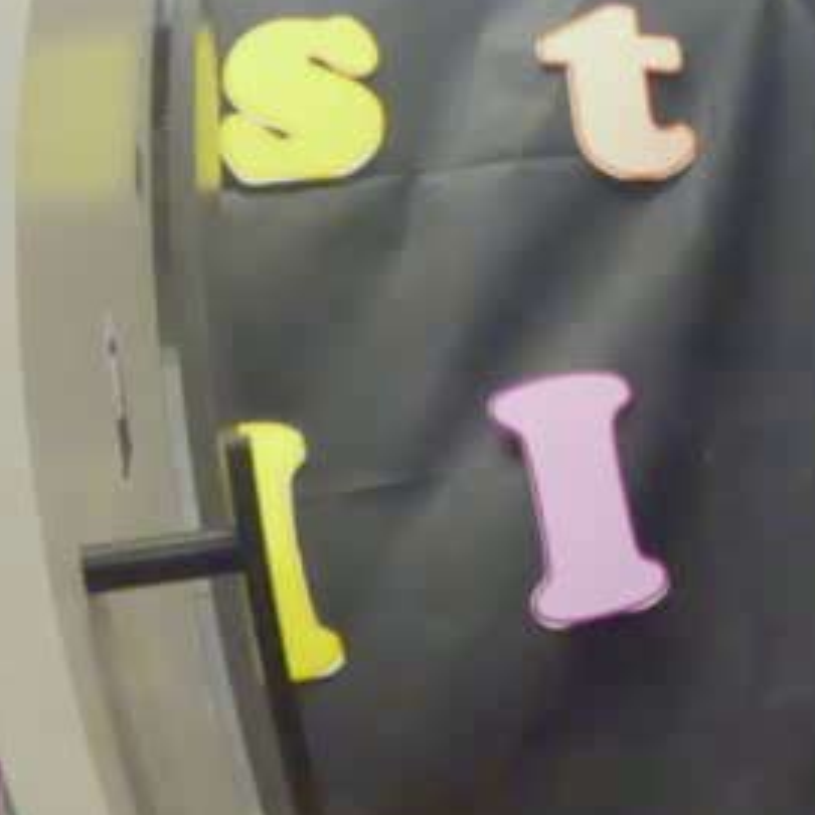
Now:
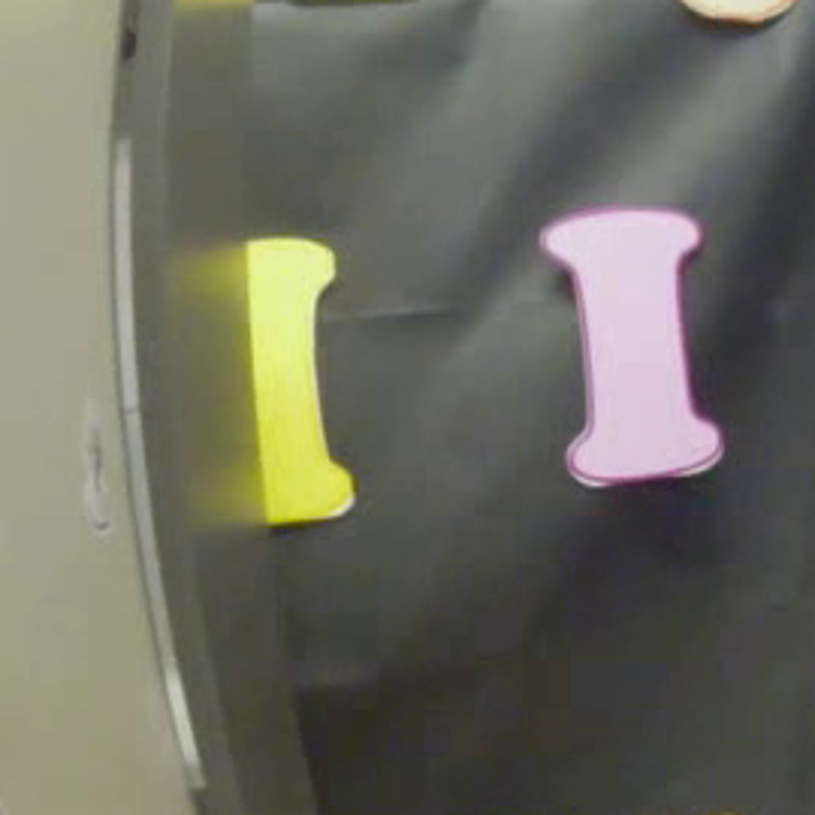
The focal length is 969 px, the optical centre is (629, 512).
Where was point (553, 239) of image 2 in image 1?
[498, 407]
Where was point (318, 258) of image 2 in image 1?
[291, 440]
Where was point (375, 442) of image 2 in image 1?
[358, 606]
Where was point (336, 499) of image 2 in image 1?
[329, 659]
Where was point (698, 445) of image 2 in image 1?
[646, 582]
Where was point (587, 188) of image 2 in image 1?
[525, 354]
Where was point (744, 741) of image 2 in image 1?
out of view
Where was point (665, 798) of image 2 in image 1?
out of view
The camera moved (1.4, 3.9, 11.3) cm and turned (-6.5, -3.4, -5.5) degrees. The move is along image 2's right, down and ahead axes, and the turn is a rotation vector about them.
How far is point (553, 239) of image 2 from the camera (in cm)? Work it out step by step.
Match in image 1: (498, 407)
Lens distortion: too large to triangulate
Depth by eye ≈ 93.2 cm
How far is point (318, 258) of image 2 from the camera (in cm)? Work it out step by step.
Match in image 1: (291, 440)
Lens distortion: too large to triangulate
Depth by eye ≈ 85.9 cm
